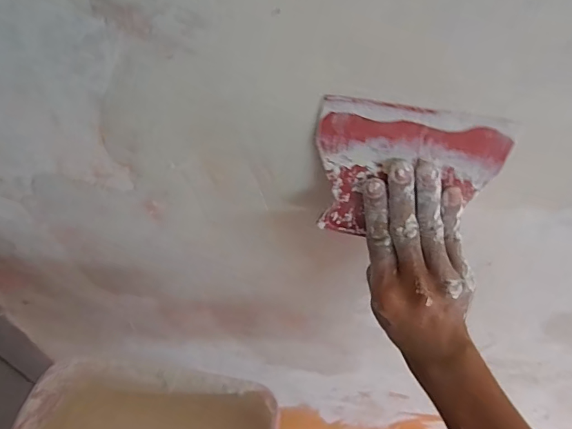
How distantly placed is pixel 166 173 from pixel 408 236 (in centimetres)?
19.3

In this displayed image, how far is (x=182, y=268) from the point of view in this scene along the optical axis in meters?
0.484

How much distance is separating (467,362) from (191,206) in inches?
9.91

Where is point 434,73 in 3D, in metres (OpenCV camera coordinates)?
(0.087, -0.082, 0.256)

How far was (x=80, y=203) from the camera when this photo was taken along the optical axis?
0.410 metres

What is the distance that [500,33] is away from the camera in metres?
0.232

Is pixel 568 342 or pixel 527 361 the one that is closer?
pixel 568 342

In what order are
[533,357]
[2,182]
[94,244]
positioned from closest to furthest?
[2,182], [94,244], [533,357]

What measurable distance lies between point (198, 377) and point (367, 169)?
0.698 feet

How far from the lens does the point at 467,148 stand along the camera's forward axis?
0.285m

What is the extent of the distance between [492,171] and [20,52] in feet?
1.039

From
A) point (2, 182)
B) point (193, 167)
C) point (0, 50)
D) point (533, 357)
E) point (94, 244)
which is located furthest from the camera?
point (533, 357)

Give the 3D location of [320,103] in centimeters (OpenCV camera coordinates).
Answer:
(2.2, -7.0, 28.1)

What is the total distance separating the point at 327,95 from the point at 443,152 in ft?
0.282

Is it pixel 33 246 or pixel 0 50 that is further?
pixel 33 246

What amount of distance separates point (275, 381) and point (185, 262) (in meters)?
0.326

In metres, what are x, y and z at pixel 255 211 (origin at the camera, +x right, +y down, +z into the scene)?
(-0.026, -0.002, 0.380)

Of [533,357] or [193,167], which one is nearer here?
[193,167]

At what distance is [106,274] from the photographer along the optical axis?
0.521 meters

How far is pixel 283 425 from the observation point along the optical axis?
1042 mm

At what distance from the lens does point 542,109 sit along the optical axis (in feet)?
0.855

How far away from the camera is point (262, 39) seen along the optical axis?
25.4 centimetres

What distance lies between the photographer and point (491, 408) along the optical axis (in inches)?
12.10
